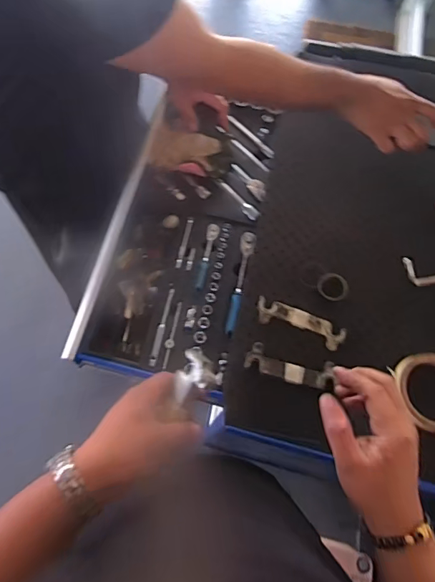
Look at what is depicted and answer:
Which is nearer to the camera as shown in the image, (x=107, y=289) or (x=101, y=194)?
(x=107, y=289)

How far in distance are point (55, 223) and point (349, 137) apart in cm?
57.5

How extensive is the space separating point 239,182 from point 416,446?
1.676 feet

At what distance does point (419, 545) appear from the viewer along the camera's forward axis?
43.6 cm

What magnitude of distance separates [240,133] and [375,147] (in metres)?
0.257

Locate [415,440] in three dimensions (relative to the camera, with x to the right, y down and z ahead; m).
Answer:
(0.177, 0.132, 0.445)

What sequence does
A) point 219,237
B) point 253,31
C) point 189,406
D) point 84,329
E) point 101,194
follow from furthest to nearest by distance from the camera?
1. point 253,31
2. point 101,194
3. point 219,237
4. point 84,329
5. point 189,406

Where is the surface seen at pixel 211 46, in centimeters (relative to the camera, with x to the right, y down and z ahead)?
(-0.7, -31.6, 53.4)

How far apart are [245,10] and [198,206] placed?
223.8cm

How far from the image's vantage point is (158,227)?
0.774 meters

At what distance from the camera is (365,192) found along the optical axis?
724 mm

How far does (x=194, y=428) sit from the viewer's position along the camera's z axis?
1.463ft

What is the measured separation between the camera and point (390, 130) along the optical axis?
0.685 meters

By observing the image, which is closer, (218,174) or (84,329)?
(84,329)

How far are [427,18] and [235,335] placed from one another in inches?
80.79

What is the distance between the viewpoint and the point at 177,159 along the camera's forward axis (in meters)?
0.786

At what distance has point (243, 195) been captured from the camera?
2.604 ft

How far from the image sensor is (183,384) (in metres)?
0.460

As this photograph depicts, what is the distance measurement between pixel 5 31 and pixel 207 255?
450 millimetres

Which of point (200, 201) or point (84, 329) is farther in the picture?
point (200, 201)

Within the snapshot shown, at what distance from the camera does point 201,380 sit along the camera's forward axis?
1.444 feet

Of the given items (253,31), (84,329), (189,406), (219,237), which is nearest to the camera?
(189,406)

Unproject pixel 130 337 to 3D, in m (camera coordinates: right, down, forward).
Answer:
(-0.140, 0.070, 0.707)
